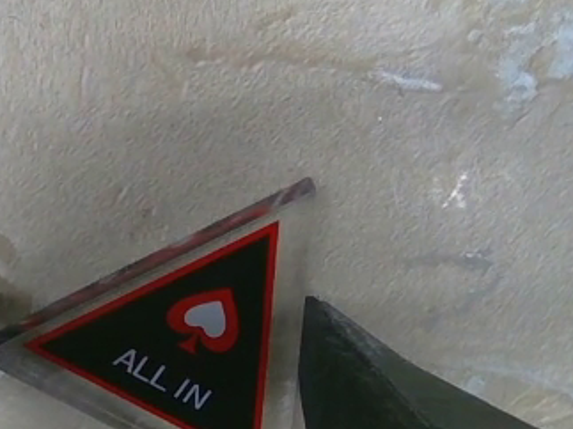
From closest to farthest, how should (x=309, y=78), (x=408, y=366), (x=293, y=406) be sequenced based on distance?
(x=408, y=366) → (x=309, y=78) → (x=293, y=406)

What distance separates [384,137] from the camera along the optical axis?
0.14 meters

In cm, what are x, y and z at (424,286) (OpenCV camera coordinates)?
(2.6, 1.4, 15.5)

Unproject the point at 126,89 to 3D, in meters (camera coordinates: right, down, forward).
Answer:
(-0.028, -0.022, 0.133)

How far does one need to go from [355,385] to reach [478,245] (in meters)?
0.05

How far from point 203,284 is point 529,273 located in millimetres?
63

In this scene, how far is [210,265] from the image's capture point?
0.15m

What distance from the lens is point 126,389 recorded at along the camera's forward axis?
0.15 metres

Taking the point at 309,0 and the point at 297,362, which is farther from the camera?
the point at 297,362

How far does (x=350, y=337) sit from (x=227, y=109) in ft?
0.15

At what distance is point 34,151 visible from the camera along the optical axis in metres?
0.14

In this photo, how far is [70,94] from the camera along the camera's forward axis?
0.13m

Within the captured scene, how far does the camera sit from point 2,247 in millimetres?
140

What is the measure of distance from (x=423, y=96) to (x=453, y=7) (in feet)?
0.05

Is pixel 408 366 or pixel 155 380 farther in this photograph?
pixel 155 380

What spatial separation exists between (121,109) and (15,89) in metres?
0.02

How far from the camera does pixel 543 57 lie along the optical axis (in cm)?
14.2

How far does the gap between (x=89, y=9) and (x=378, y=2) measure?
4.9 cm

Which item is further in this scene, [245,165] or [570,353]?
[570,353]

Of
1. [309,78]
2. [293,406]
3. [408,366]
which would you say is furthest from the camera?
[293,406]

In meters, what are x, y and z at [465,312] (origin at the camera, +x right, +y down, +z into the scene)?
(0.034, 0.019, 0.158)

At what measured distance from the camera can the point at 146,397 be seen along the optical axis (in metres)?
0.15

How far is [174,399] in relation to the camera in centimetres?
15.5
